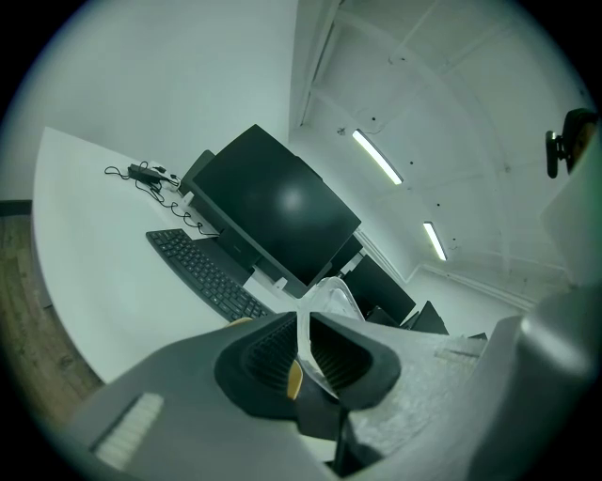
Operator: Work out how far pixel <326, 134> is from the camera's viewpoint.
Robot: 108.5 in
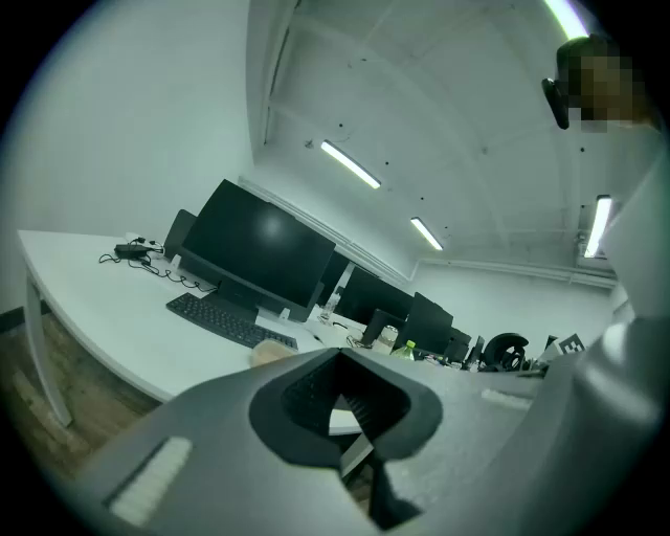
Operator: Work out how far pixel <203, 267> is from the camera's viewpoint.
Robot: 23.0 in
